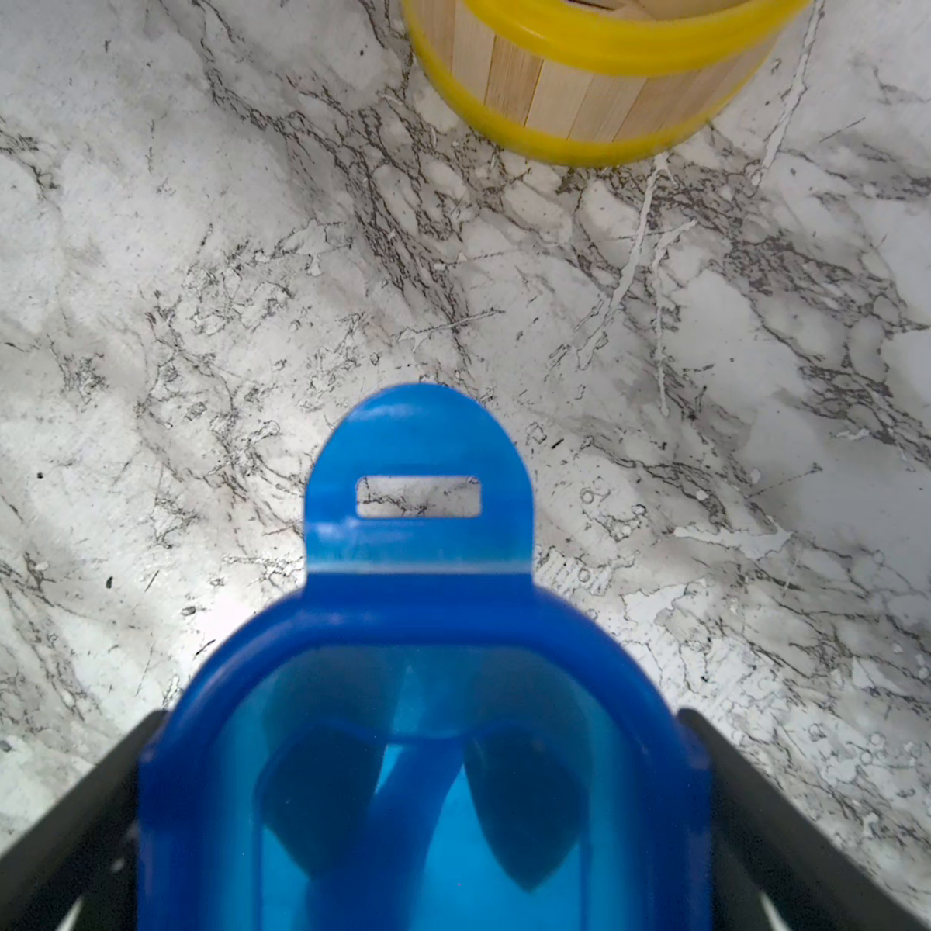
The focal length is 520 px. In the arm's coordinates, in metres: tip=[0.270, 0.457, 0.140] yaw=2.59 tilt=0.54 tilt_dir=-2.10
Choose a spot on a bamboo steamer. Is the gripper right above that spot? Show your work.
Bamboo steamer: pixel (591, 82)
Spot straight below the gripper: (431, 603)
Offset right in the picture ≈ 0.054 m
Offset up in the picture ≈ 0.177 m
Picture right, in the arm's axes = (cos(yaw), sin(yaw)) = (cos(2.59), sin(2.59)) = (-0.852, 0.524)
Picture up, in the arm's axes = (-sin(yaw), cos(yaw)) = (-0.524, -0.852)
Move = offset right × picture right + offset up × picture up = 0.054 × (-0.852, 0.524) + 0.177 × (-0.524, -0.852) = (-0.139, -0.123) m
Goal = tip + move = (0.270, 0.457) + (-0.139, -0.123) = (0.131, 0.334) m
Distance to move = √((-0.139)² + (-0.123)²) = 0.186 m
Lined up (within 0.02 m)? 0.186 ≥ 0.02, so no
